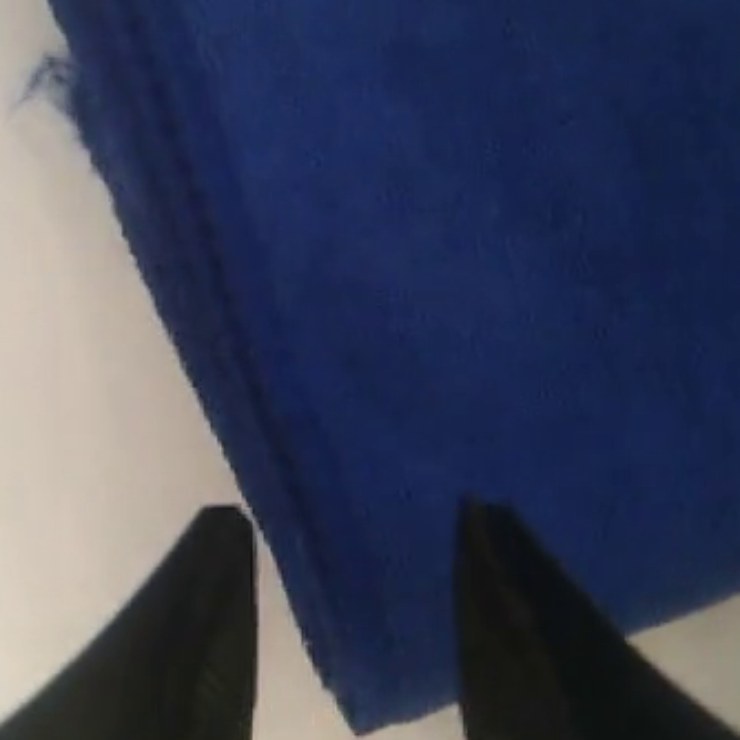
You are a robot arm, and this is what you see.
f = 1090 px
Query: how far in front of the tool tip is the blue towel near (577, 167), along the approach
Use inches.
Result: Approx. 2.4 inches.
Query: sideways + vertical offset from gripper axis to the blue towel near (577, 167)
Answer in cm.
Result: Right 3.4 centimetres / up 3.2 centimetres.
